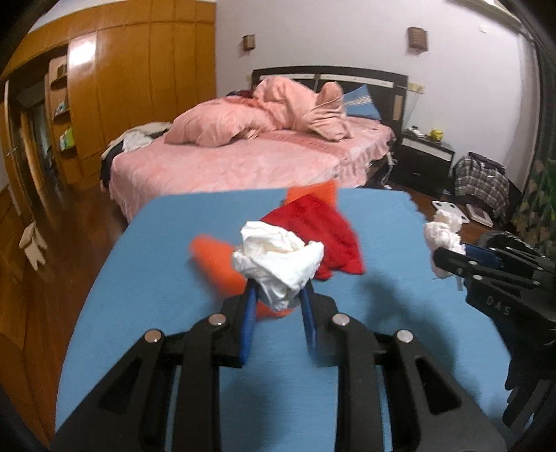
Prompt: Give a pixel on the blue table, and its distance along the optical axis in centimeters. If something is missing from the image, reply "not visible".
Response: column 146, row 289, 23.2 cm

